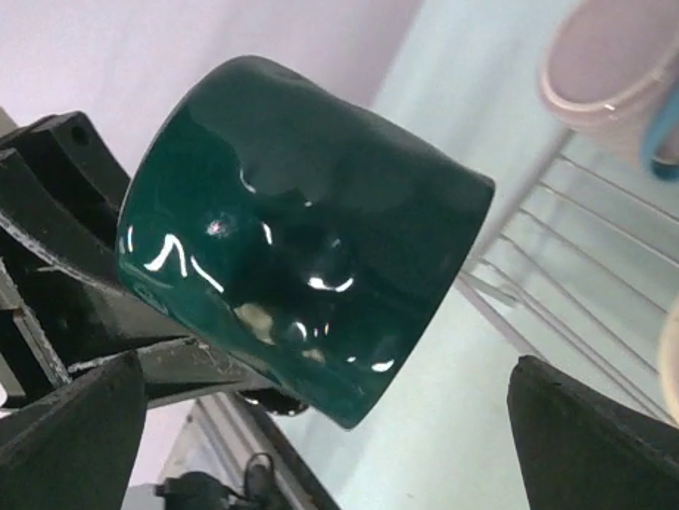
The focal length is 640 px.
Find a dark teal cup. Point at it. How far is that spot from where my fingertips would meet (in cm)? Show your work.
Where the fingertips would meet: at (325, 364), depth ≈ 14.9 cm
Dark teal cup: at (302, 217), depth ≈ 15.7 cm
Ahead = object depth - fingertip depth = 15.7 - 14.9 = 0.8 cm
Right of the fingertips ≈ -0.6 cm
Down from the fingertips ≈ -3.5 cm
Total distance = √(ahead² + right² + down²) = √(0.8² + (-0.6)² + (-3.5)²) = 3.6 cm
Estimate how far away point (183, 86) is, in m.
0.757
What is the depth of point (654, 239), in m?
0.441
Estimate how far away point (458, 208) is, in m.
0.160
